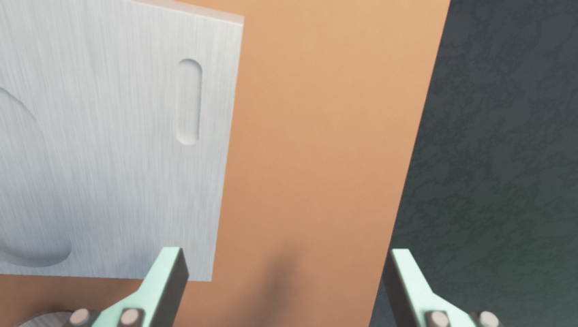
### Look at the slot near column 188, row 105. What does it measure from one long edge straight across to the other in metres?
0.01

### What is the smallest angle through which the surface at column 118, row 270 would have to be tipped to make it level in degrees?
0

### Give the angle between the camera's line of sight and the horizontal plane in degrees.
55

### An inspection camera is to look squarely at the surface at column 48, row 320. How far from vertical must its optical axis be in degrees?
90

